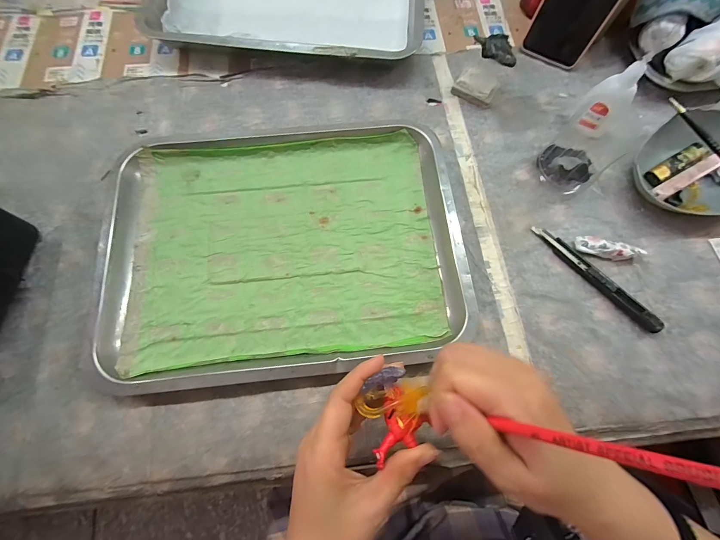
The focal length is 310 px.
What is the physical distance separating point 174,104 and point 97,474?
0.396m

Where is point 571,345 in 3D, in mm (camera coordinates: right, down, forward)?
(202, 72, 291)

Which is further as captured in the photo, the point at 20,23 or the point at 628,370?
the point at 20,23

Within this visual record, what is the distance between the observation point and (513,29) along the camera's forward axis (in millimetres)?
425

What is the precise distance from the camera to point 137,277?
11.99 inches

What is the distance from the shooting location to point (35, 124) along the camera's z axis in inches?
14.24

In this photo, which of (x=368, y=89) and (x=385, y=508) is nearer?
(x=385, y=508)

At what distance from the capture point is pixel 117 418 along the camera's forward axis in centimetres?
26.9

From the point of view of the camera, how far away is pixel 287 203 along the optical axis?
33.5cm

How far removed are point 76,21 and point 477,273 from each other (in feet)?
2.025

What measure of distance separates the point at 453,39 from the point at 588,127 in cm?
21.2

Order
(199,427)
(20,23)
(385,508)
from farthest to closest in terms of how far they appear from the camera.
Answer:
(20,23) > (199,427) > (385,508)

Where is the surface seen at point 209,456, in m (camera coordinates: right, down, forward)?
(-0.129, 0.160, 0.262)

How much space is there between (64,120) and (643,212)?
0.676 meters

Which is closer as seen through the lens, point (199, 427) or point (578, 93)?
point (199, 427)

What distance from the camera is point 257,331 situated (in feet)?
0.963

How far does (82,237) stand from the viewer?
320 mm

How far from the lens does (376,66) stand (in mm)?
397

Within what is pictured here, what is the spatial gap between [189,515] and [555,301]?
3.518 ft

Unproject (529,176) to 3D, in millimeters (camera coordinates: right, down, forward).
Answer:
(195, -107, 350)

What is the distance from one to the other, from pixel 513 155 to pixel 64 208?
0.507 meters

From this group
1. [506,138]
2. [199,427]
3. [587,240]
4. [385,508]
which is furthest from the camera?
[506,138]

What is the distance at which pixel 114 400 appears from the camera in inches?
10.72
